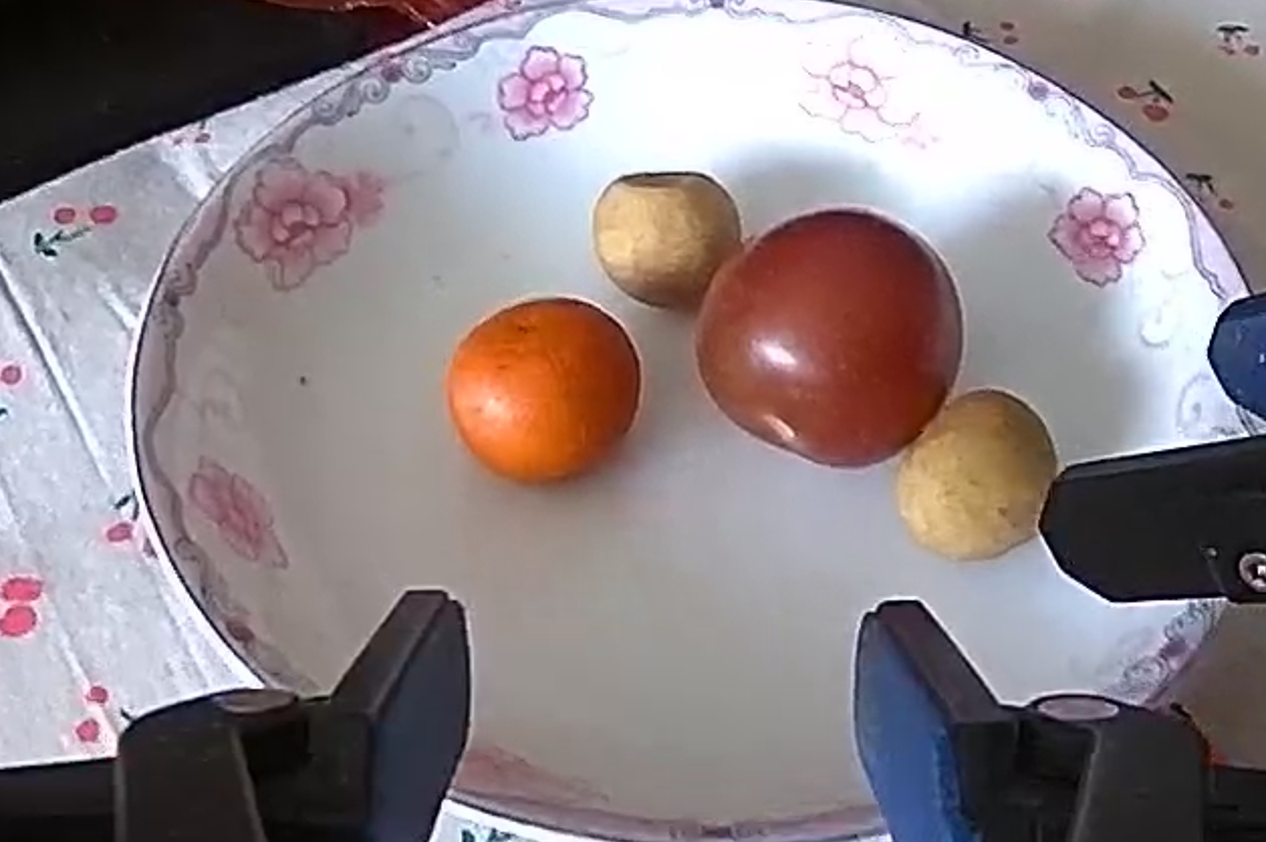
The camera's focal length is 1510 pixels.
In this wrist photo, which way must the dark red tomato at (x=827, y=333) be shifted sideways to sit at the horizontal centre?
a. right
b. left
b
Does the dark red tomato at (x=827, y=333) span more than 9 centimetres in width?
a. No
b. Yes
a
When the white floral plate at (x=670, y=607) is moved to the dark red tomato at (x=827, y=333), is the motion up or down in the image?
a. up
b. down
a
